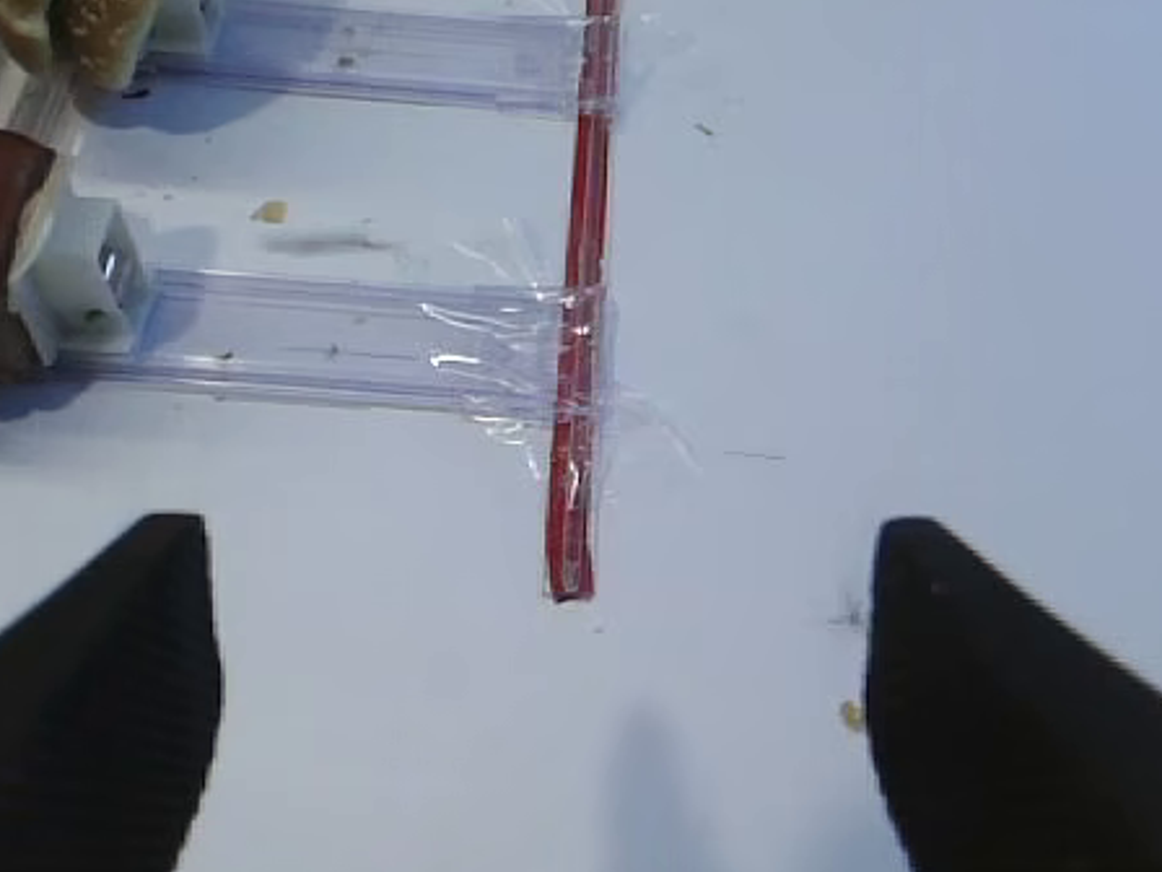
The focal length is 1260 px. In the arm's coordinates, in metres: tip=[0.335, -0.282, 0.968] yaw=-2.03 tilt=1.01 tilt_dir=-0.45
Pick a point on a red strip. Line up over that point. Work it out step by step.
Red strip: pixel (584, 242)
Going straight down, the gripper lands: below the picture
Error right in the picture: about 0.012 m
Error up in the picture: about 0.174 m
Picture right, in the arm's axes = (cos(yaw), sin(yaw)) = (cos(-2.03), sin(-2.03)) = (-0.443, -0.896)
Picture up, in the arm's axes = (-sin(yaw), cos(yaw)) = (0.896, -0.443)
Move = error right * picture right + error up * picture up = 0.012 * (-0.443, -0.896) + 0.174 * (0.896, -0.443) = (0.151, -0.088) m
Target = tip + move = (0.335, -0.282) + (0.151, -0.088) = (0.486, -0.370) m
Length of the move = sqrt(0.151^2 + (-0.088)^2) = 0.175 m
Lined up already (within 0.02 m)? 0.175 >= 0.02, so no
